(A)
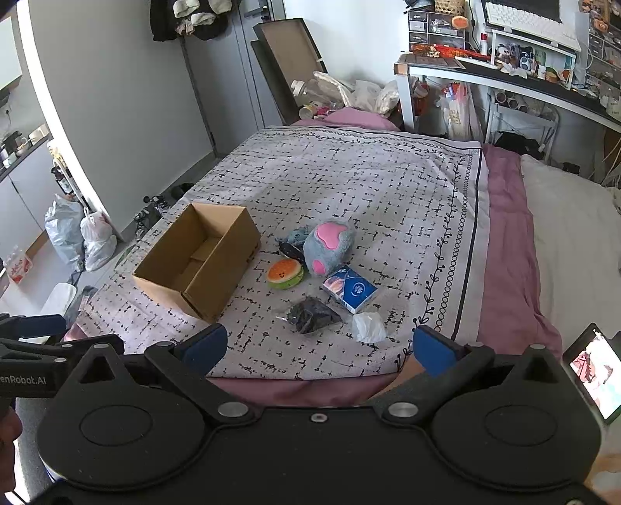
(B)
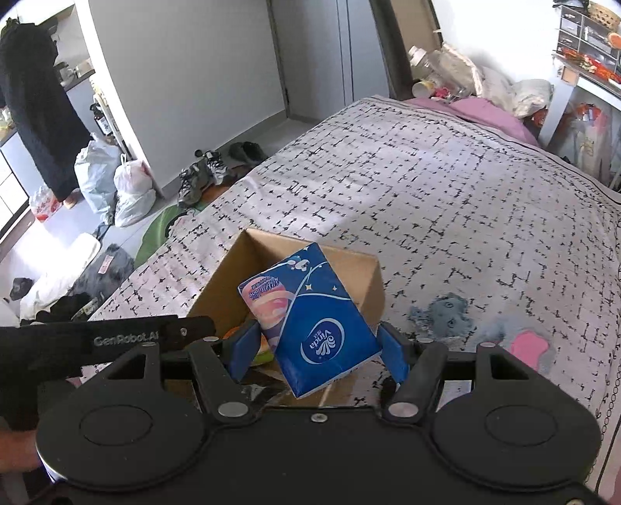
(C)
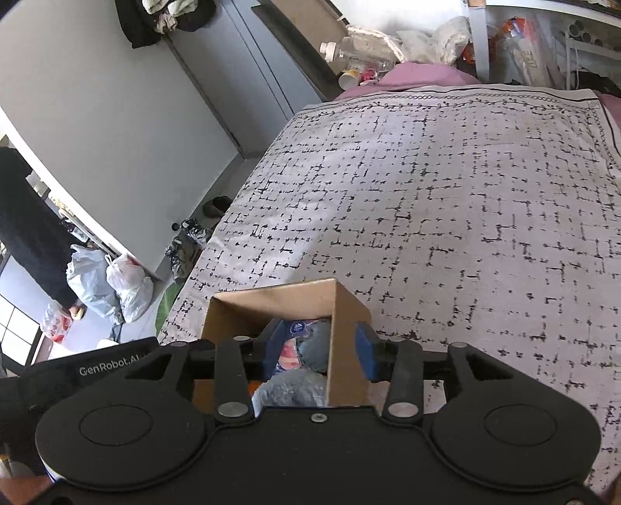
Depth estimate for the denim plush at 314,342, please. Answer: About 10.9 inches.
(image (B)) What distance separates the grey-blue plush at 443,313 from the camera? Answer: About 11.4 inches.
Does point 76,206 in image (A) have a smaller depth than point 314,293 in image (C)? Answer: No.
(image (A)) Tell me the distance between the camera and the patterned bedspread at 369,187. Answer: About 25.0 inches.
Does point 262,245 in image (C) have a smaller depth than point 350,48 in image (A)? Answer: Yes.
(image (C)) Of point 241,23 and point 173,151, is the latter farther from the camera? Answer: Yes.
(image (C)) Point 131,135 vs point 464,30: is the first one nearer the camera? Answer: No.
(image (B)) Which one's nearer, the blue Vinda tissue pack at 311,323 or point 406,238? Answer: The blue Vinda tissue pack at 311,323.
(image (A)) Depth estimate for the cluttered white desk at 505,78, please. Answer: About 24.0 inches.
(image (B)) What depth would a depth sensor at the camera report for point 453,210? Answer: About 16.2 inches.
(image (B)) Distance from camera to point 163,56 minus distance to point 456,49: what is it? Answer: About 12.4 inches.
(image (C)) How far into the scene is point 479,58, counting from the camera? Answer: About 21.6 inches.
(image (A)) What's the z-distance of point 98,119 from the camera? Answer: About 41.7 inches.
